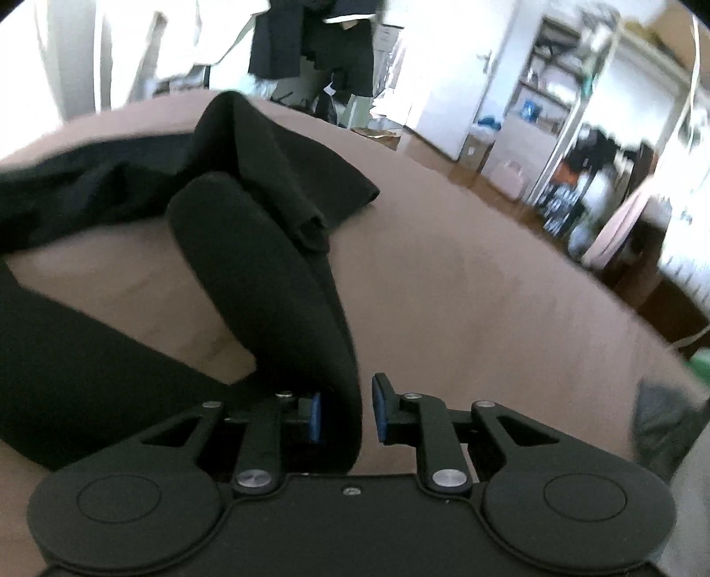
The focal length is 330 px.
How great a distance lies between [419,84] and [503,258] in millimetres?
3014

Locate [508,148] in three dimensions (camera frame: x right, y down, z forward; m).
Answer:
(1.301, -1.303, 2.223)

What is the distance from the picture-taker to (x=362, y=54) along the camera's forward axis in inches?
51.98

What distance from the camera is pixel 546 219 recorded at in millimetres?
2101

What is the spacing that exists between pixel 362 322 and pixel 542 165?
261.5cm

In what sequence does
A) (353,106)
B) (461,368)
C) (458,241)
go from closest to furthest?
(461,368)
(458,241)
(353,106)

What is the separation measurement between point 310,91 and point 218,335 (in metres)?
1.819

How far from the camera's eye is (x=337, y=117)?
1749 mm

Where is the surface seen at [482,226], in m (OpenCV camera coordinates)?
(0.182, -0.113, 0.411)

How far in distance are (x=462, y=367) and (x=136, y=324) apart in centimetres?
22.9

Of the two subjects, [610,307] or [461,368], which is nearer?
[461,368]

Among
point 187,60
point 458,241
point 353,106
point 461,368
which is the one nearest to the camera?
point 461,368

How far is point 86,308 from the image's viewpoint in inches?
6.95

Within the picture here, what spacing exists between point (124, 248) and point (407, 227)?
27.7cm

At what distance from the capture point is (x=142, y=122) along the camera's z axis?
1.297 feet

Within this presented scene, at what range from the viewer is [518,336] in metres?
0.281

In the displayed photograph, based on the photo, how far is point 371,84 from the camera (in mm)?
1474

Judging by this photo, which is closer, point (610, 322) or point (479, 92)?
point (610, 322)

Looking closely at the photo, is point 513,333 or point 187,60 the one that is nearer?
point 513,333

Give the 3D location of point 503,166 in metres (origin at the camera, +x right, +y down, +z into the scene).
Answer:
(1.239, -1.136, 2.247)

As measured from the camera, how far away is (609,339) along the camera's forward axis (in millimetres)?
338

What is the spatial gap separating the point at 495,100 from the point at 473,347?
279.8 cm

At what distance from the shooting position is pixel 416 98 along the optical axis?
2630 mm
